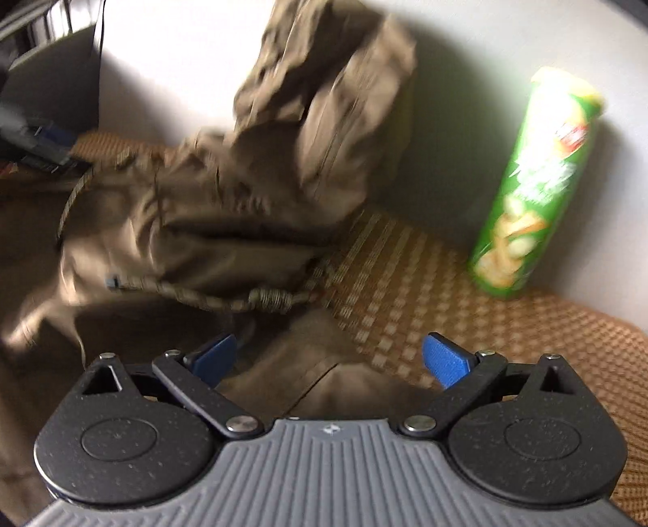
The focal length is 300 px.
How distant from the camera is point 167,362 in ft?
0.273

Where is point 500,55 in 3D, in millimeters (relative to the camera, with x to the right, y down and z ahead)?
(140, -186, 172)

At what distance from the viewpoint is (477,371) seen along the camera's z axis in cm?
7.9

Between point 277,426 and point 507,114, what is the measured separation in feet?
0.915

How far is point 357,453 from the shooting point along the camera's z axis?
0.051 m

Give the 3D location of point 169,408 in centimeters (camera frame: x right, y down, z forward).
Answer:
(-3.8, 3.0, 5.9)

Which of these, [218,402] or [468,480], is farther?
[218,402]

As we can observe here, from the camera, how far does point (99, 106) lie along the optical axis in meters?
0.424

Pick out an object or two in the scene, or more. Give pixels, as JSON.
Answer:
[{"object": "trousers", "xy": [259, 195]}, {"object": "green crisp tube", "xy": [531, 183]}, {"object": "knotted cord", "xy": [259, 302]}]

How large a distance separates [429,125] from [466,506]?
289 mm

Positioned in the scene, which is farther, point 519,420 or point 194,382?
point 194,382

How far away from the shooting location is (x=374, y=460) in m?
0.049

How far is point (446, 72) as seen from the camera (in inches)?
8.23

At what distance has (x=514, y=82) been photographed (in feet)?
0.593

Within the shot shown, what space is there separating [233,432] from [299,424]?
0.048 feet

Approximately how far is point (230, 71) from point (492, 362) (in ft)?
1.321

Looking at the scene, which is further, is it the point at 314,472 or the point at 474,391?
the point at 474,391

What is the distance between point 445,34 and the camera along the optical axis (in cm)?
18.4
